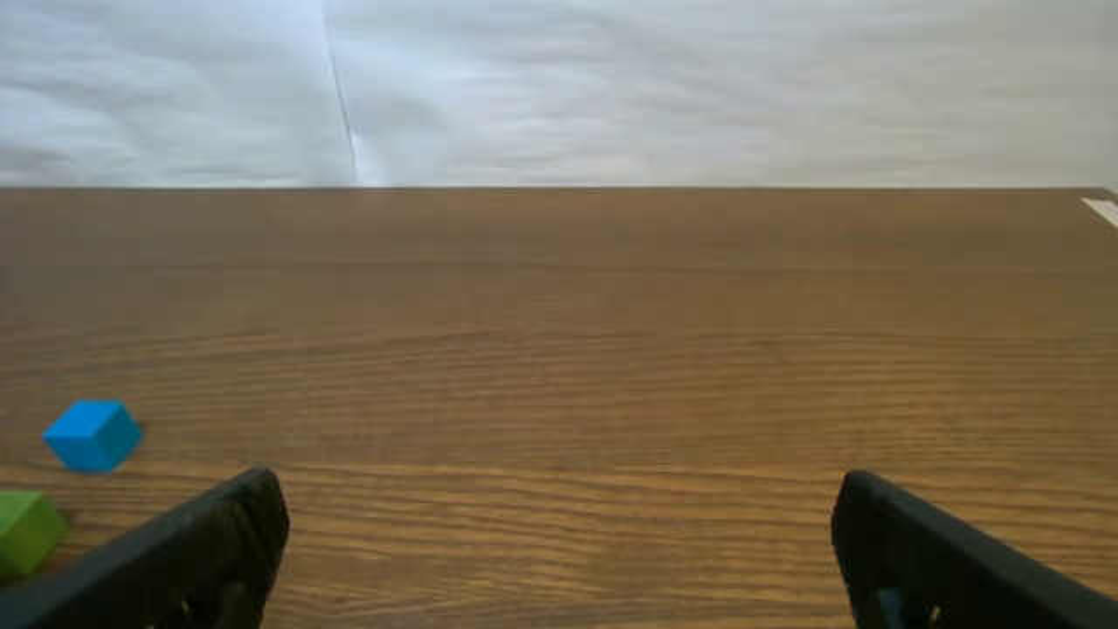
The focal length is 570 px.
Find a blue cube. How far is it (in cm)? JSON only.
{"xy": [93, 434], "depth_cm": 29.5}
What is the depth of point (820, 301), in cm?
43.1
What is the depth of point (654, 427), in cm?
32.9
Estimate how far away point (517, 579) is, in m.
0.255
